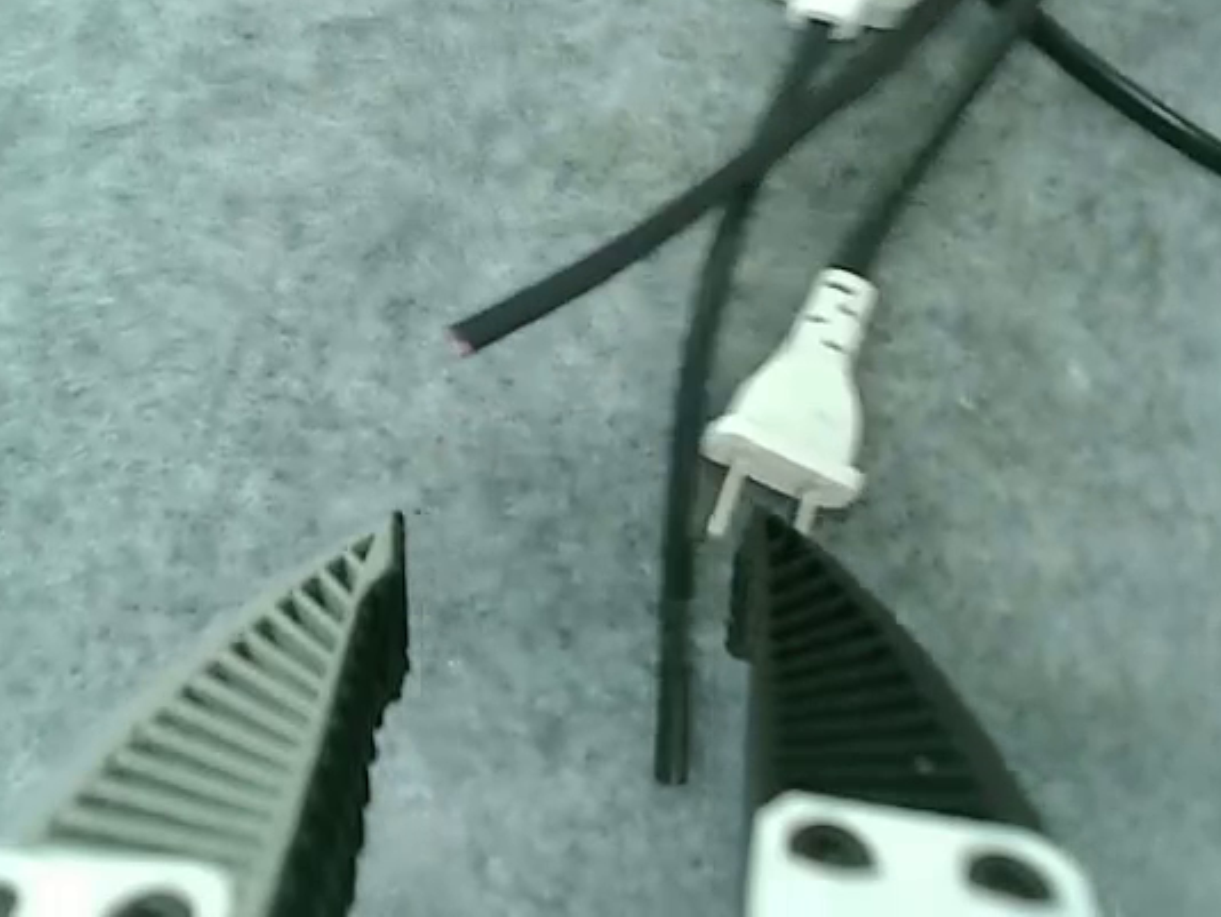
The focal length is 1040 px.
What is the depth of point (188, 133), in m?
0.158
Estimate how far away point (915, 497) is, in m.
0.153
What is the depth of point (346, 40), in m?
0.159
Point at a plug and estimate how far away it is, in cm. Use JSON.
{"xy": [787, 435], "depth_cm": 14.2}
